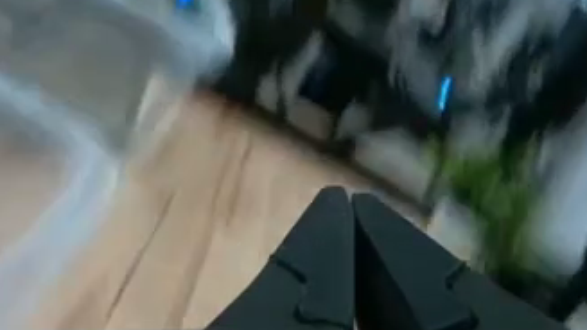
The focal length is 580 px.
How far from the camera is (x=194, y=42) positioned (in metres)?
0.435

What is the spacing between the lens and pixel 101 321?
0.354 metres

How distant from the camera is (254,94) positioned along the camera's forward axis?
783mm

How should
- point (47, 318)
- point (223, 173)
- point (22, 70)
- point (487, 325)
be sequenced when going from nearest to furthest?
point (487, 325) < point (47, 318) < point (22, 70) < point (223, 173)

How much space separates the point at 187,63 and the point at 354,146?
16.66 inches

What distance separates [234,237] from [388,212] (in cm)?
42.2

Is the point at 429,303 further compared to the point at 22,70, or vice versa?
the point at 22,70

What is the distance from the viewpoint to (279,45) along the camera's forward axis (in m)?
0.758

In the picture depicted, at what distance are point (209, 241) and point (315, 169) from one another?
277 millimetres

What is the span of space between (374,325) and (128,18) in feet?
1.248

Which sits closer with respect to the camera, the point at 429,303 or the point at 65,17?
the point at 429,303

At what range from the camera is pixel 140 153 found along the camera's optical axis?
52.5 centimetres

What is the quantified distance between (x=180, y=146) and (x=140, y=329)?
0.836 ft

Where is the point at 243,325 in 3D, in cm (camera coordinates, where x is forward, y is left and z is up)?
(6.1, 0.5, -1.6)

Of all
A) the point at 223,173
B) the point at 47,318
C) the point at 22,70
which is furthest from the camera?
the point at 223,173

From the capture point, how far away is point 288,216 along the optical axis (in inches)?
23.37

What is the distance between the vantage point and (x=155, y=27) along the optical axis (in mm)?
424

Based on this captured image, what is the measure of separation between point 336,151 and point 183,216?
1.182 feet

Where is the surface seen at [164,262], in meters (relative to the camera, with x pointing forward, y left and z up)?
(0.428, 0.093, -0.070)

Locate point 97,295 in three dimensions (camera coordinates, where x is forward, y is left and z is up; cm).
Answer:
(37.0, 12.1, -8.0)

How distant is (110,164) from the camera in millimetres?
491

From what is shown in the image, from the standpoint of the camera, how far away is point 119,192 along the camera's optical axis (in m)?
0.466

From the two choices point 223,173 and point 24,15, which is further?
point 223,173
